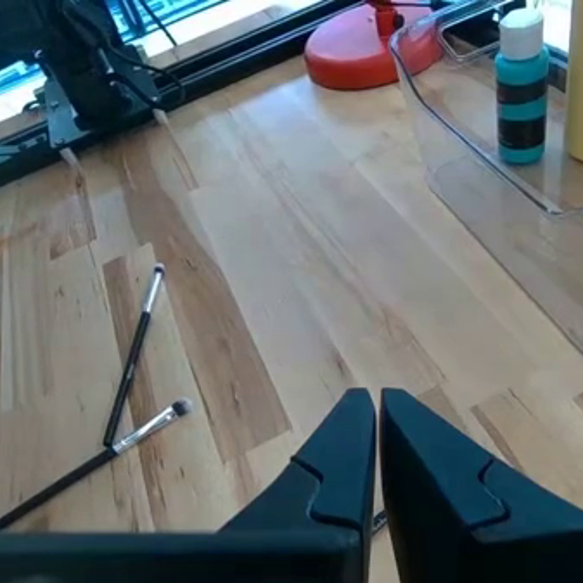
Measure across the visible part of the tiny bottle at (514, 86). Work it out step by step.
Physical span ≈ 3.2 cm
Opposite edges: (497, 86), (545, 86)
Span in pixels = 545 - 497 = 48 px
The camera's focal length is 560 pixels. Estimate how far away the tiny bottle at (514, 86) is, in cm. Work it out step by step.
Depth = focal length * physical span / span in pixels = 560 * 3.2 / 48 = 37.3 cm
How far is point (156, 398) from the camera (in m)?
0.35
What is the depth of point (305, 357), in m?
0.34
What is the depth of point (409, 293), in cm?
35.7
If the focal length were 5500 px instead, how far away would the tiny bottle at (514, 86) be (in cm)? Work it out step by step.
Depth = focal length * physical span / span in pixels = 5500 * 3.2 / 48 = 366.7 cm
